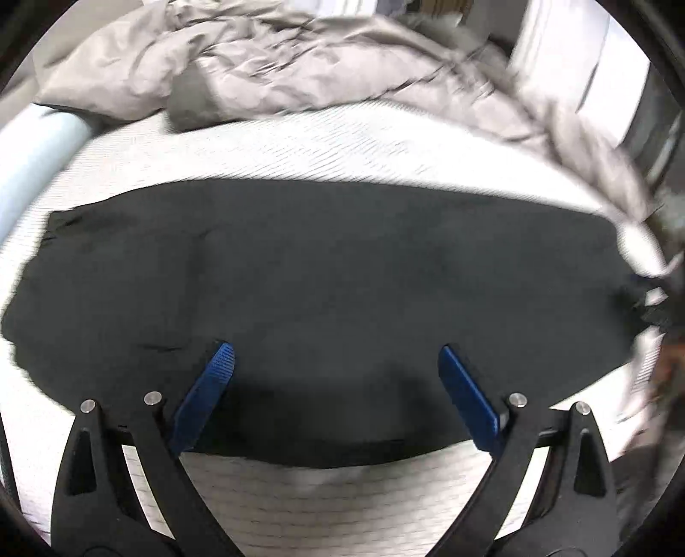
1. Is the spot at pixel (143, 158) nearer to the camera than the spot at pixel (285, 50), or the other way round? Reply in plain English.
Of the spot at pixel (285, 50) and the spot at pixel (143, 158), the one in front from the camera's view is the spot at pixel (143, 158).
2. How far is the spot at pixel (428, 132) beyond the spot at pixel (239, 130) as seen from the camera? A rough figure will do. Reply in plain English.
The spot at pixel (428, 132) is farther from the camera than the spot at pixel (239, 130) by 113 mm.
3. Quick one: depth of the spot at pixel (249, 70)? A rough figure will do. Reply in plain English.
The camera is separated from the spot at pixel (249, 70) by 389 mm.
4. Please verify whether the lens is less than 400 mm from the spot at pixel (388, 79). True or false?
False.
